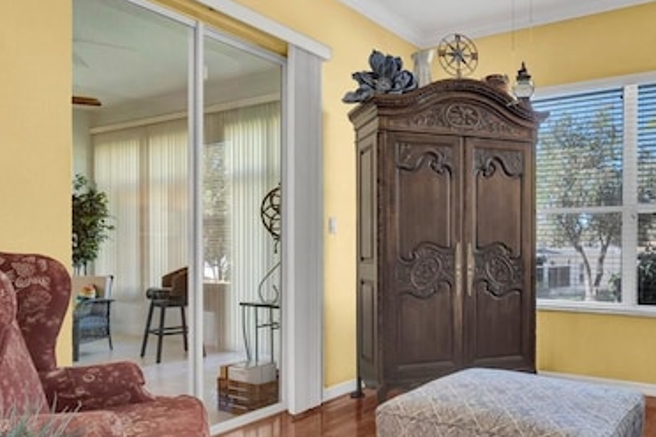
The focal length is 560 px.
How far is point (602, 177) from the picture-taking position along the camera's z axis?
12.8ft

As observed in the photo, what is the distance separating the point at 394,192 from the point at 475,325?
988mm

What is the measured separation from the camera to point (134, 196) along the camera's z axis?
303 cm

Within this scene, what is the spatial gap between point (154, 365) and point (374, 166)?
5.37 ft

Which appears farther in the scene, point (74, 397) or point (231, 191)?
point (231, 191)

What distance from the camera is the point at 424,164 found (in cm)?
334

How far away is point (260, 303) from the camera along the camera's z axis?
357cm

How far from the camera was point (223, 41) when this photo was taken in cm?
339

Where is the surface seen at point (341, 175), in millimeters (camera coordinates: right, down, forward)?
(111, -304, 4047)

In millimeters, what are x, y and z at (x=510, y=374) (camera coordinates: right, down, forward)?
(846, 724, 2464)

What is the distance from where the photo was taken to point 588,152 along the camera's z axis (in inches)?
157

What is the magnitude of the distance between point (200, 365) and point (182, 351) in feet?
0.42

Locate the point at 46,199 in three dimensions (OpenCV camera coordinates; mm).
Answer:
(-1141, -69, 2509)

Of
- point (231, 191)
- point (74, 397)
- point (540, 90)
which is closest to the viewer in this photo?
point (74, 397)

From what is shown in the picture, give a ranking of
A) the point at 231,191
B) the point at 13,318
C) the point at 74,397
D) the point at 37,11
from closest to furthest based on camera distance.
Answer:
the point at 13,318, the point at 74,397, the point at 37,11, the point at 231,191

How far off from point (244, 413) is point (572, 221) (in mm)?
2684

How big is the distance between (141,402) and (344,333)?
208 cm

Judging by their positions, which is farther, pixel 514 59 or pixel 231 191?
pixel 514 59

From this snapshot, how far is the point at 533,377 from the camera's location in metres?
2.40

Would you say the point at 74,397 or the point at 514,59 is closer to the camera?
the point at 74,397

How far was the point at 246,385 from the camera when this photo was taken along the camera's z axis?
3.43 m

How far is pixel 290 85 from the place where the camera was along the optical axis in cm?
361

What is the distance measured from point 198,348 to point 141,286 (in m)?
0.46
